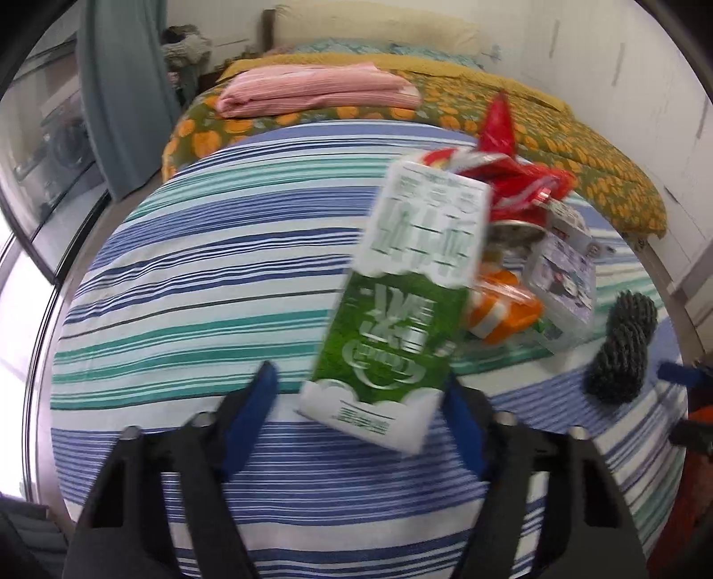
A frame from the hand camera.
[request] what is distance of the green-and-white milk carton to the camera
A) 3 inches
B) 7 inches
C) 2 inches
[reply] A) 3 inches
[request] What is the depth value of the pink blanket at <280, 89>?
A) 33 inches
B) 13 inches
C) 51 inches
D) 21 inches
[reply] B) 13 inches
